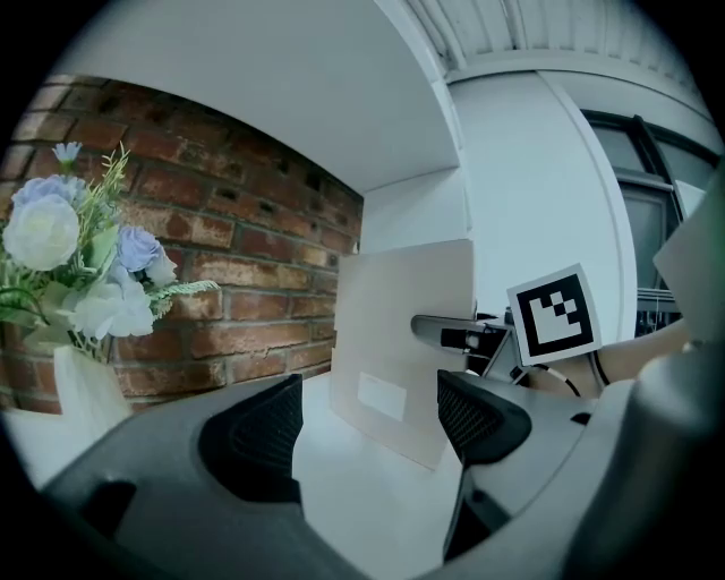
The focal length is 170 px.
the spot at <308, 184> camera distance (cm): 35
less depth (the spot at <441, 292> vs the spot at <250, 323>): spot at <441, 292>
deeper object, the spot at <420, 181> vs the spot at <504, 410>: spot at <420, 181>
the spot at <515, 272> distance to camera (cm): 44
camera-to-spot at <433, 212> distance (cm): 29
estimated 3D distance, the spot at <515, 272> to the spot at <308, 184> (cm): 64
